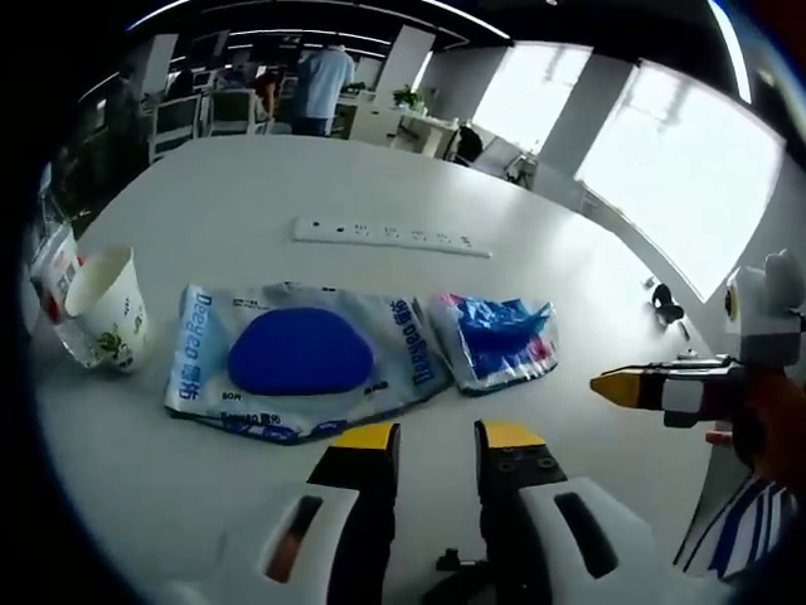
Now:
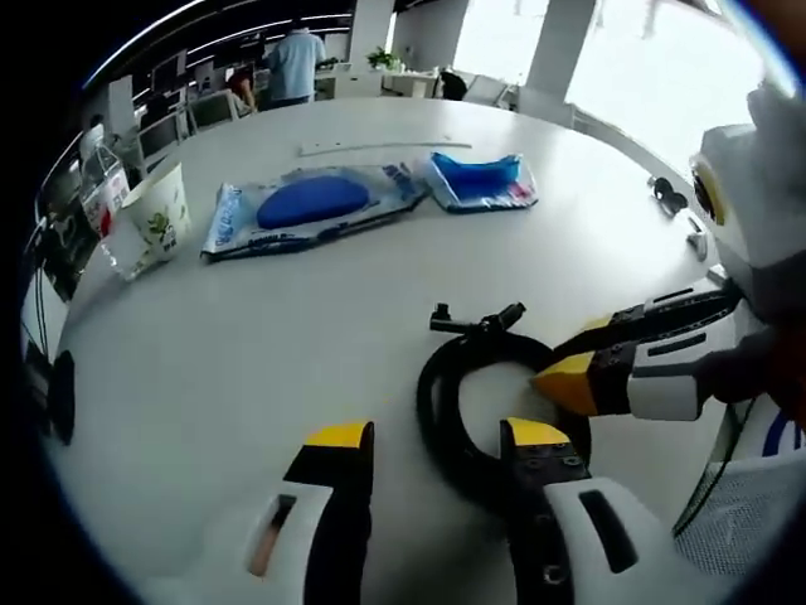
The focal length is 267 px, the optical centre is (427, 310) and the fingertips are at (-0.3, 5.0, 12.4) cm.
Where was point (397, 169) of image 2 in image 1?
[409, 313]
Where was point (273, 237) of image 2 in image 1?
[252, 418]
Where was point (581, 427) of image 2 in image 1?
out of view
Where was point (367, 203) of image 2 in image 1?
[370, 377]
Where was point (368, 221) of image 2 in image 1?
[373, 418]
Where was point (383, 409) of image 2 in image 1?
out of view
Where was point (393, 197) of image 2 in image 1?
[403, 373]
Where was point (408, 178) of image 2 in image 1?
[423, 340]
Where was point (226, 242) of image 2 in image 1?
[192, 396]
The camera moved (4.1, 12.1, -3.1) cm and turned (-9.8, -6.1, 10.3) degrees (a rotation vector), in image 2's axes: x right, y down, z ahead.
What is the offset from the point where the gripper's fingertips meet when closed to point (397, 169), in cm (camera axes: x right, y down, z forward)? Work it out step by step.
Same point in image 1: (409, 313)
Lens distortion: too large to triangulate
Depth ≈ 26.8 cm
Right of the camera ≈ -3.4 cm
Down from the camera ≈ -15.8 cm
From the fingertips = (right, down, depth) - fingertips = (-3.4, -15.8, 26.8) - (-0.3, 5.0, 12.4) = (-3.1, -20.8, 14.4) cm
Is that point where the fingertips would close? no
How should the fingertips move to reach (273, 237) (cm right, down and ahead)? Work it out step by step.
Same point in image 1: (252, 418)
Lens distortion: too large to triangulate
Depth ≈ 18.6 cm
Right of the camera ≈ -12.6 cm
Down from the camera ≈ -5.9 cm
From the fingertips = (right, down, depth) - fingertips = (-12.6, -5.9, 18.6) - (-0.3, 5.0, 12.4) = (-12.3, -10.9, 6.2) cm
Is that point where the fingertips would close? no
